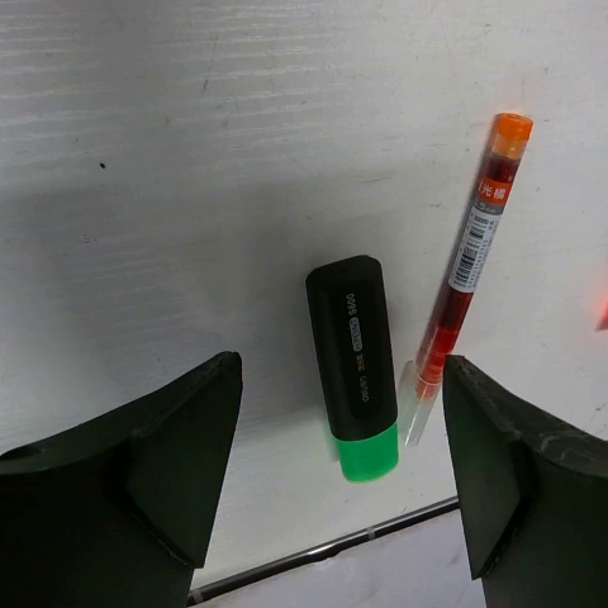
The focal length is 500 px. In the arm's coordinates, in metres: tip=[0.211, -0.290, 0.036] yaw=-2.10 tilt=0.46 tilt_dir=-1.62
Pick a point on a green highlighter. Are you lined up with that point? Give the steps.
Green highlighter: pixel (346, 290)
Going straight down, the gripper lands at: (325, 339)
Error right in the image ≈ 0.008 m
Error up in the image ≈ 0.018 m
Image right, in the arm's axes = (cos(yaw), sin(yaw)) = (cos(-2.10), sin(-2.10)) = (-0.505, -0.863)
Image up, in the arm's axes = (-sin(yaw), cos(yaw)) = (0.863, -0.505)
Move = error right · image right + error up · image up = 0.008 · (-0.505, -0.863) + 0.018 · (0.863, -0.505) = (0.011, -0.016) m
New position = tip + move = (0.211, -0.290) + (0.011, -0.016) = (0.222, -0.306) m
Length of the move = √(0.011² + (-0.016)²) = 0.019 m
Lined up (within 0.02 m)? 0.019 < 0.02, so yes
